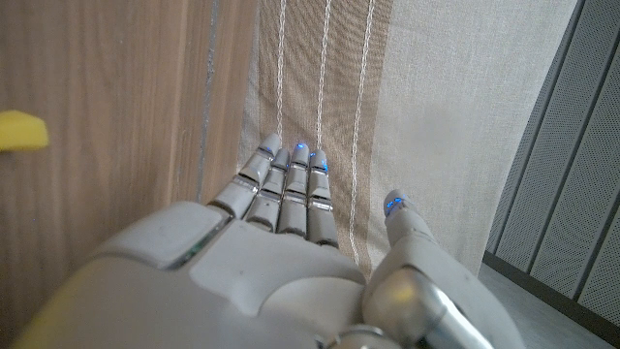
Comparing the spot at (x=283, y=132) with the spot at (x=60, y=88), the object at greater depth is the spot at (x=283, y=132).
The picture puts the spot at (x=366, y=221) at a depth of 63.6 cm.
The z-distance from the camera to the spot at (x=476, y=152) is 62.3 cm.
Of the spot at (x=475, y=238) and the spot at (x=101, y=52), the camera is farther from the spot at (x=475, y=238).
The Euclidean distance from the spot at (x=476, y=152) to the spot at (x=60, y=88) measures 78.6 cm.
In camera coordinates, the spot at (x=531, y=274) has a depth of 107.3 cm.
